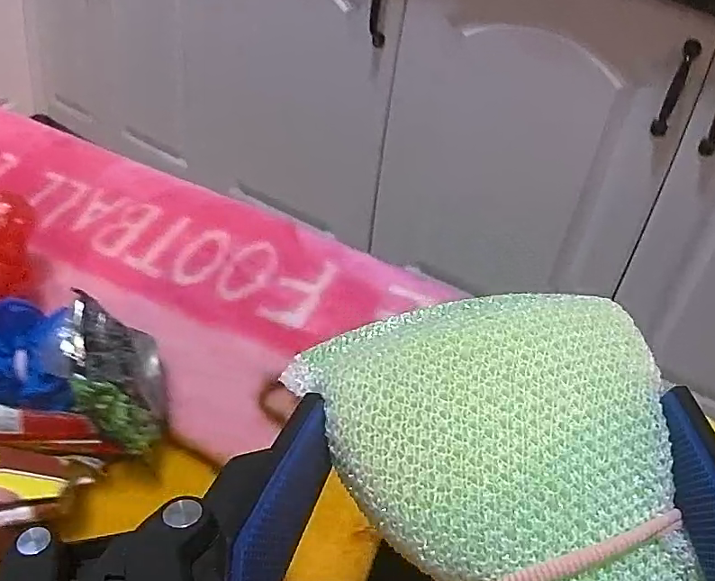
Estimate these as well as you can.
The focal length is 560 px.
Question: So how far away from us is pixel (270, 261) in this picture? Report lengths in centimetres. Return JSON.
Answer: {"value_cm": 30.3}

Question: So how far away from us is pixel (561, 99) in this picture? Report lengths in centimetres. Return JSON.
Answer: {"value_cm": 60.8}

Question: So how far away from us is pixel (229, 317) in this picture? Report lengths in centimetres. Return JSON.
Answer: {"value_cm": 27.0}

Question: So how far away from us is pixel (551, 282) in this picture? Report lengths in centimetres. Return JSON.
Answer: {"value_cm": 76.3}

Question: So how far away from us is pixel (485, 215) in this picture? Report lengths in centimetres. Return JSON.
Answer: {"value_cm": 76.5}

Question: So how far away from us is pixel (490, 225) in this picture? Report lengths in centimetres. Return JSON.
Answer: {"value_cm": 77.0}

